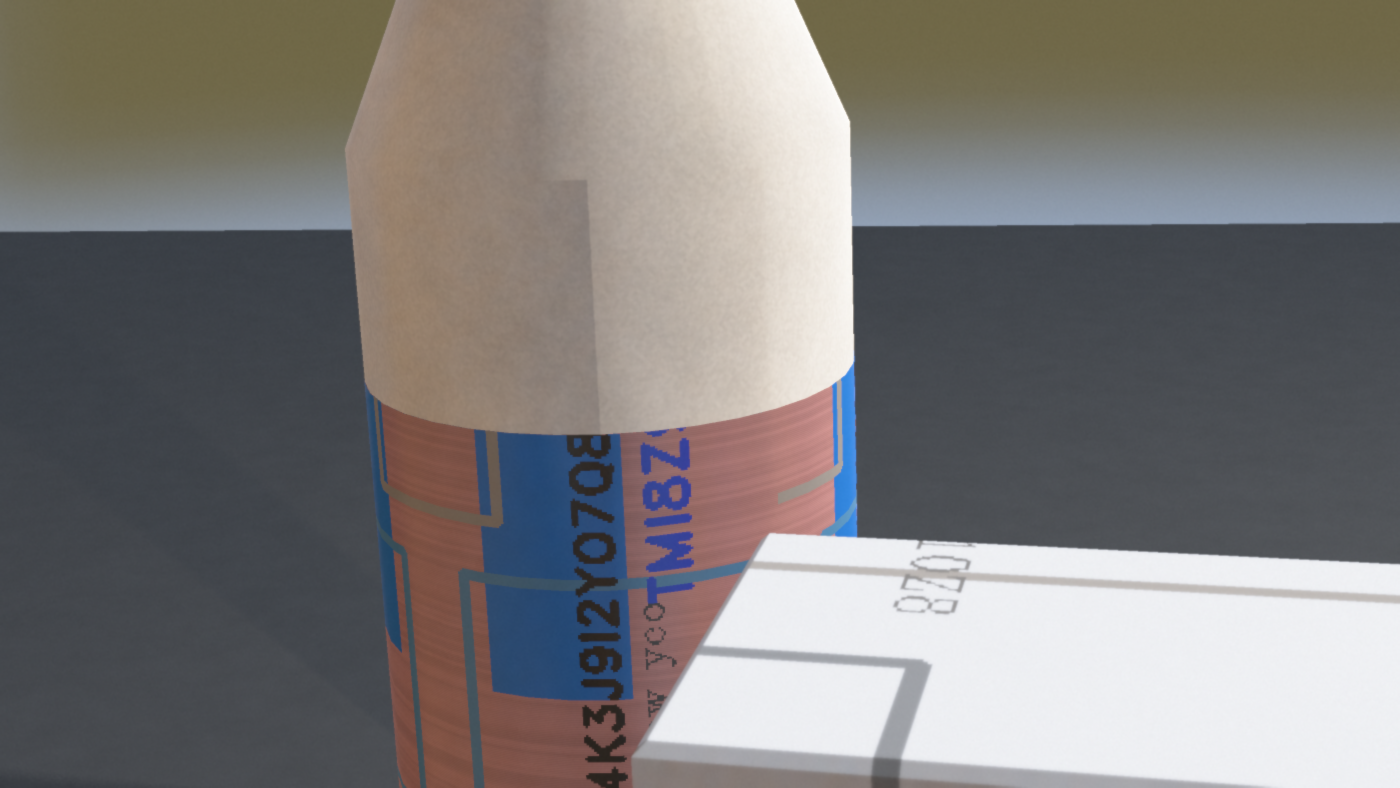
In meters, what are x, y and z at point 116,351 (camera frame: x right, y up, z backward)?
(-1.074, 0.078, -3.870)

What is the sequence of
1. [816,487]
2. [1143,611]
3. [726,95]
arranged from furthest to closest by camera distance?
[816,487]
[726,95]
[1143,611]

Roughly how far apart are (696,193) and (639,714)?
7.6 cm

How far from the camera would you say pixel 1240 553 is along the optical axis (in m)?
2.691

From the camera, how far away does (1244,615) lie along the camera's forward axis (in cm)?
14.0

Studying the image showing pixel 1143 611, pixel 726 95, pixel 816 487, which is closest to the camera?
pixel 1143 611

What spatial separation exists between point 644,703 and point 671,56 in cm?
9.3

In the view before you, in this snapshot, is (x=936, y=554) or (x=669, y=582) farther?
(x=669, y=582)

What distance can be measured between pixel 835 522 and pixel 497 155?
78 millimetres

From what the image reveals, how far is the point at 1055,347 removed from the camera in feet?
12.004

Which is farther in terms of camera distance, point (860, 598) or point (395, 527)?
point (395, 527)

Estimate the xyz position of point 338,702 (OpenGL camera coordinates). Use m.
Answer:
(-0.406, -0.346, -2.358)

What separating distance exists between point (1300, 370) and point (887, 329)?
74.2cm

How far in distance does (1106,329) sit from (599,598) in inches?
139.48

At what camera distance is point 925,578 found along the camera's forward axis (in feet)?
0.488

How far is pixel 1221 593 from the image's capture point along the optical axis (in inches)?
5.67

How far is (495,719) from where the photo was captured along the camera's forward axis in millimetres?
309

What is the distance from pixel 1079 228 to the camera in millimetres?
4568

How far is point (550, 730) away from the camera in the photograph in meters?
0.306

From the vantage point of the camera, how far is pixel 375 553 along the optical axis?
2.808 meters

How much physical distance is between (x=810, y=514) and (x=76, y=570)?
2.627 metres

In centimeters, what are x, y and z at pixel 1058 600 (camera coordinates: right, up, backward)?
(2.5, -1.4, -14.4)

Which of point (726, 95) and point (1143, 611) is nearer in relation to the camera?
point (1143, 611)
